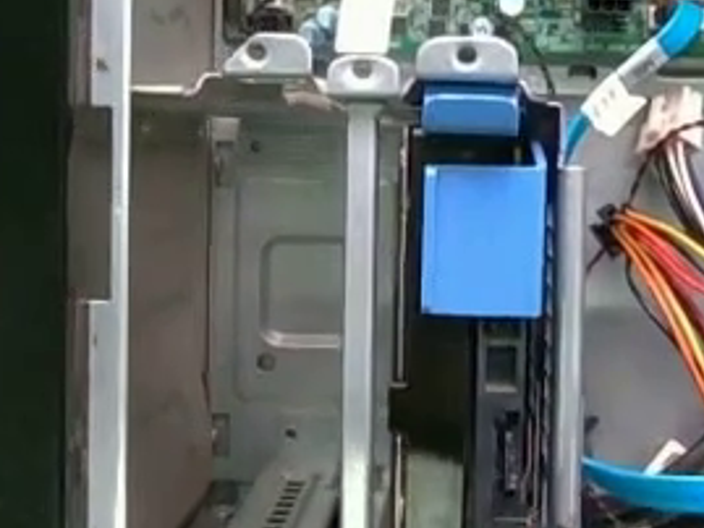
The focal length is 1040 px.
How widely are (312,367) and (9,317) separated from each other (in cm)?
17.6

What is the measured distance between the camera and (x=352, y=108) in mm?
181

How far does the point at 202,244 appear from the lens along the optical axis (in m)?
0.327

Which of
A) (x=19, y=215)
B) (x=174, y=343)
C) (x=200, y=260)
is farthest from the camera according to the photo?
(x=200, y=260)

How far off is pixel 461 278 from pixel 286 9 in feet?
0.531

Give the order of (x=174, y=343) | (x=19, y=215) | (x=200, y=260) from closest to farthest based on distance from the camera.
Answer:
(x=19, y=215), (x=174, y=343), (x=200, y=260)

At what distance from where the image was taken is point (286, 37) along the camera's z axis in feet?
0.577

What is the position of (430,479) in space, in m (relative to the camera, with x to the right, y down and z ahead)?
(0.014, 0.038, 0.188)

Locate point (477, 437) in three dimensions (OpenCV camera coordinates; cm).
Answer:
(2.3, 3.1, 18.6)

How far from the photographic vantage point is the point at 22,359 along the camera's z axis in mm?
172

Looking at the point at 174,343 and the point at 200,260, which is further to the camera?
the point at 200,260

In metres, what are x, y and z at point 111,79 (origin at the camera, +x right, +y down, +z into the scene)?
(-0.039, -0.030, 0.172)

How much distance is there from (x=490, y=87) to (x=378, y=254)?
1.42 inches

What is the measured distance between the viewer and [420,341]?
0.184 m

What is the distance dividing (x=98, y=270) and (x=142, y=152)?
0.286ft

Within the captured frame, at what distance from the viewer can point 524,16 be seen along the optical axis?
0.306 metres

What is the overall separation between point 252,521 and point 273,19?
0.475 feet

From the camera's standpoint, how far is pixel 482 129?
0.172 meters

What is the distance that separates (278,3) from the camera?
12.34 inches

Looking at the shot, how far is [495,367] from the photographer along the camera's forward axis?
18.5 centimetres

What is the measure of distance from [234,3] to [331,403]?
130 mm

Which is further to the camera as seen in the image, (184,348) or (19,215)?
(184,348)

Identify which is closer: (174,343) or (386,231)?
(386,231)
